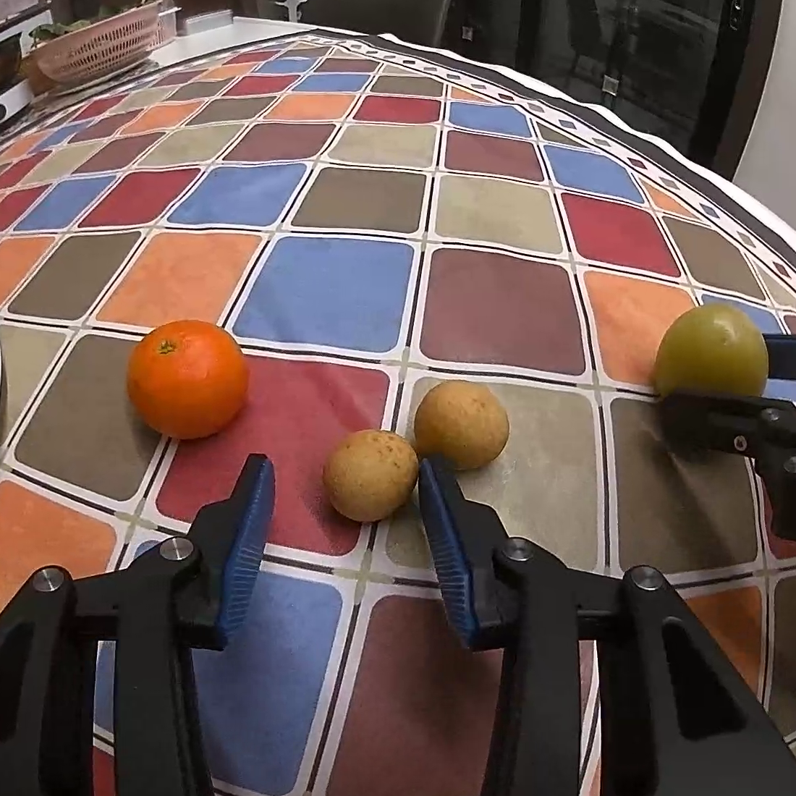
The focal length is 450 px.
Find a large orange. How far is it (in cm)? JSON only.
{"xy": [187, 378], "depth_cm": 12.7}
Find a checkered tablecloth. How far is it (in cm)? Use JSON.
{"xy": [330, 289], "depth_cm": 18.8}
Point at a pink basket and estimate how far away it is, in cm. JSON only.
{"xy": [98, 51], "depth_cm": 47.7}
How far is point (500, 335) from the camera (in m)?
0.168
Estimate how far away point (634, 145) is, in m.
0.294
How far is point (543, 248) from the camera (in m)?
0.202
